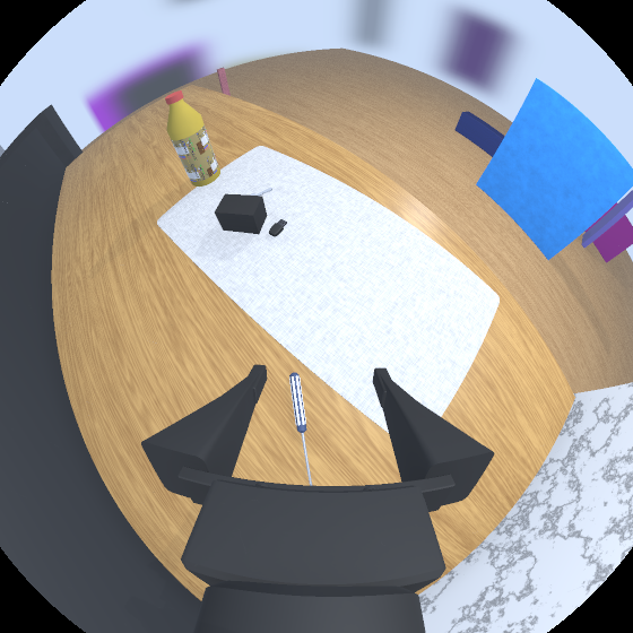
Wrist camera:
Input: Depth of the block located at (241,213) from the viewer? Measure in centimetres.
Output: 32.1 cm
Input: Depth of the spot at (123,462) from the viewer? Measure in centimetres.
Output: 24.5 cm
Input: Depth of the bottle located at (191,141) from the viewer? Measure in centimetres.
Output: 30.6 cm
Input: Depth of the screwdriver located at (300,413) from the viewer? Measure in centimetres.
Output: 27.2 cm
